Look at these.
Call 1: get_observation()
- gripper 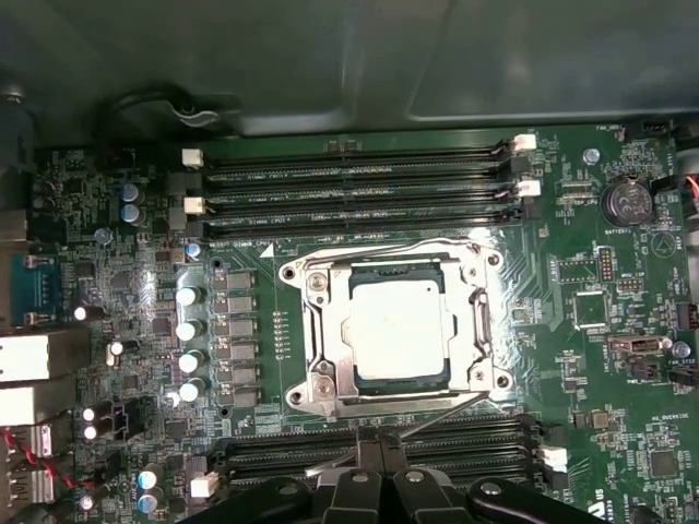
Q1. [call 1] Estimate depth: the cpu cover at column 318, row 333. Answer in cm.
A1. 19.0 cm

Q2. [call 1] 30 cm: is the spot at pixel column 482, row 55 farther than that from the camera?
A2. nope

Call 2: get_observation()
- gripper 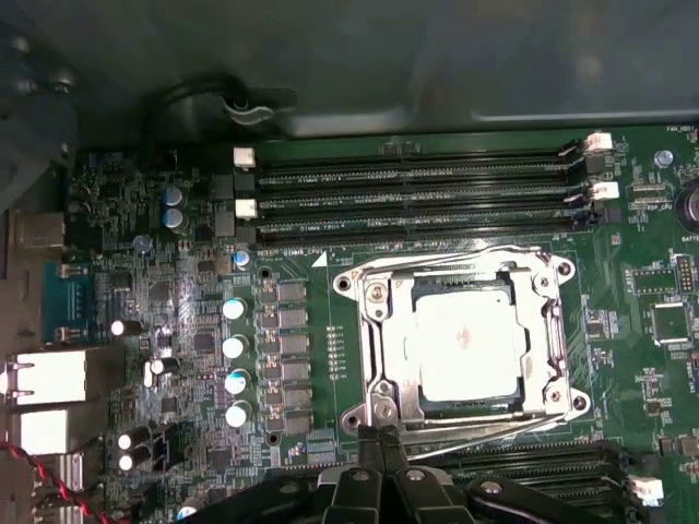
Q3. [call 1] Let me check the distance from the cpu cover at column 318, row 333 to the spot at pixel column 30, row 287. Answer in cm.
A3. 12.5 cm

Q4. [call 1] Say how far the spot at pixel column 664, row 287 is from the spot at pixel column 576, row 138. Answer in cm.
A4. 8.3 cm

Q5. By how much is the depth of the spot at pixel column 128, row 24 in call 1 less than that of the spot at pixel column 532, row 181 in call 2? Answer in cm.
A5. 6.4 cm

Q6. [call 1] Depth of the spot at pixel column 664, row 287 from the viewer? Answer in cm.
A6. 20.4 cm

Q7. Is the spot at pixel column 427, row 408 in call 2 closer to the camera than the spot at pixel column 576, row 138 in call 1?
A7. yep

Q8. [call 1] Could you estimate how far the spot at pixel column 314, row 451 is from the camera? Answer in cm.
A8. 19.0 cm

